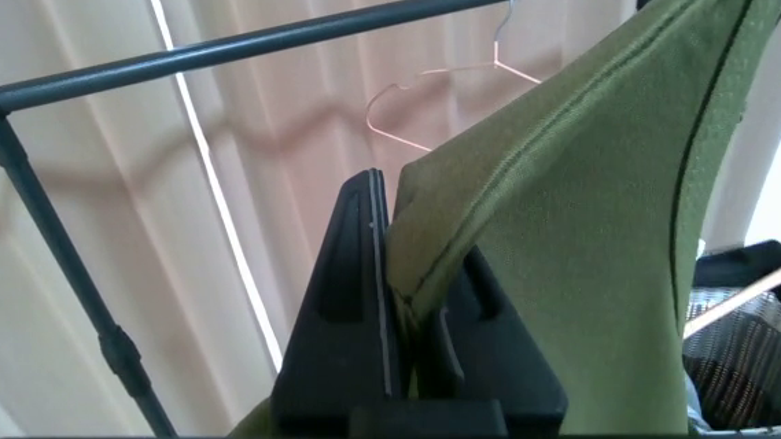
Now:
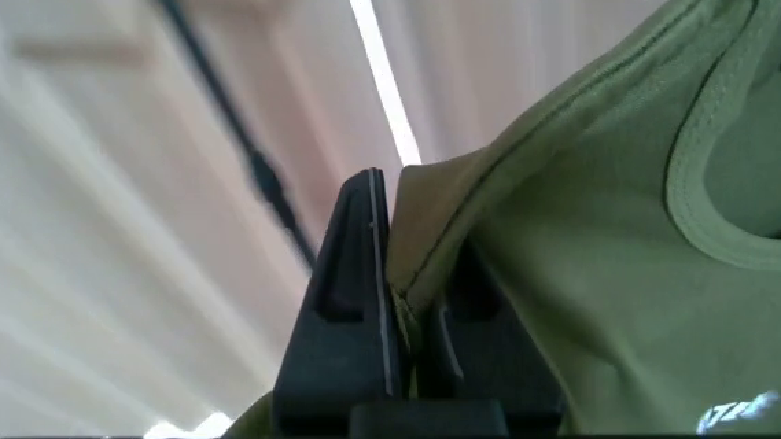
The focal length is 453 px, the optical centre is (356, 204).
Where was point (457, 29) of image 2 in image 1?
[298, 208]
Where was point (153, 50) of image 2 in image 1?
[7, 218]
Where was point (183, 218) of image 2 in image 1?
[14, 384]
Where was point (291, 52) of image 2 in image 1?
[151, 222]
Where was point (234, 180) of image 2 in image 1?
[80, 338]
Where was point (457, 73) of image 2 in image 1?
[299, 241]
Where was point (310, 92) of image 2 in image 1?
[168, 255]
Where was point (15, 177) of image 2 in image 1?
out of view
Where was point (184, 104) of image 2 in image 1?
[34, 267]
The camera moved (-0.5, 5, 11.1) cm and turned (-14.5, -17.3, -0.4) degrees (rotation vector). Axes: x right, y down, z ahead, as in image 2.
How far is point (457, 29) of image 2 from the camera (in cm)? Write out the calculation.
Match in image 1: (298, 208)
Lens distortion: small
Corrected for the turn = (298, 208) rotated by (14.5, 17.3, 0.4) degrees = (437, 90)
Parallax in y = 90 − 29 = 61 px
Pixels from centre = 90 − 204 = -114 px
Depth = (focal length × move down − pixels from centre × move ahead) ÷ parallax = (453 × 5 − (-114) × 11.1) ÷ 61 = (2265 − (-1265.4)) ÷ 61 = 3530.4 ÷ 61 = 57.9 cm
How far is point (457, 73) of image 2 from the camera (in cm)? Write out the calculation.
Match in image 1: (299, 241)
Lens distortion: small
Corrected for the turn = (299, 241) rotated by (14.5, 17.3, 0.4) degrees = (438, 125)
Parallax in y = 125 − 73 = 52 px
Pixels from centre = 125 − 204 = -79 px
Depth = (focal length × move down − pixels from centre × move ahead) ÷ parallax = (453 × 5 − (-79) × 11.1) ÷ 52 = (2265 − (-876.9)) ÷ 52 = 3141.9 ÷ 52 = 60.4 cm
